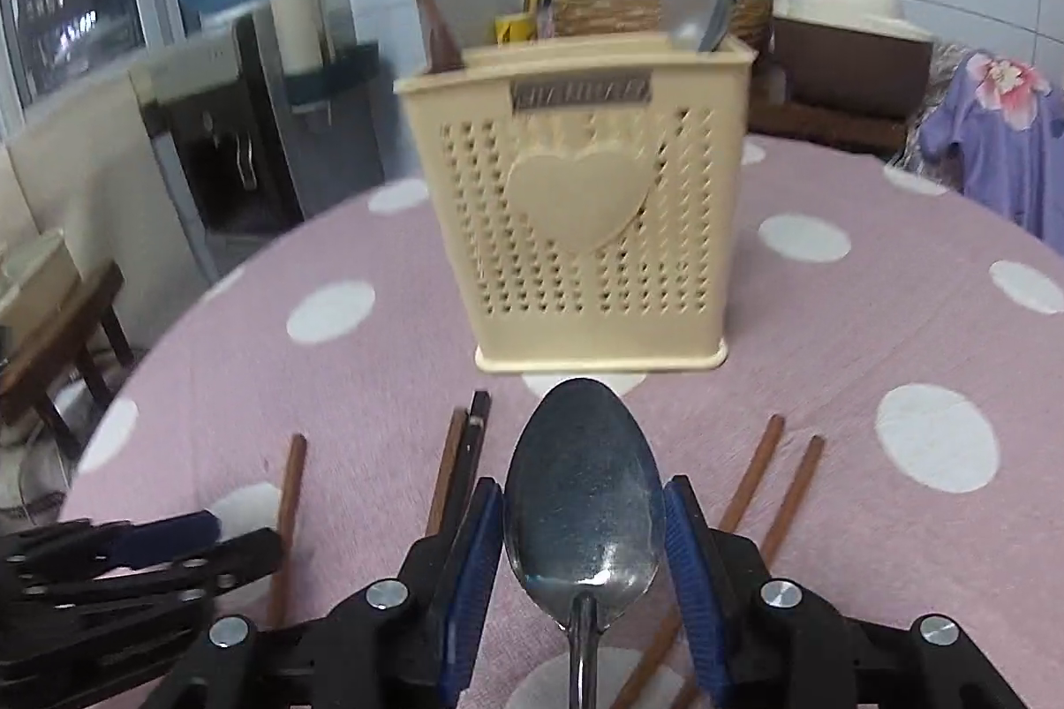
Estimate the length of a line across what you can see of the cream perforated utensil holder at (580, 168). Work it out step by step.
Actual size ≈ 12.9 cm
Edges: (433, 205), (735, 200)
Size in the image = √((735 - 433)² + (205 - 200)²) = 302 px
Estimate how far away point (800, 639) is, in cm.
6.4
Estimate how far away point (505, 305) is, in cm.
26.3
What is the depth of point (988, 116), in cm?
52.1
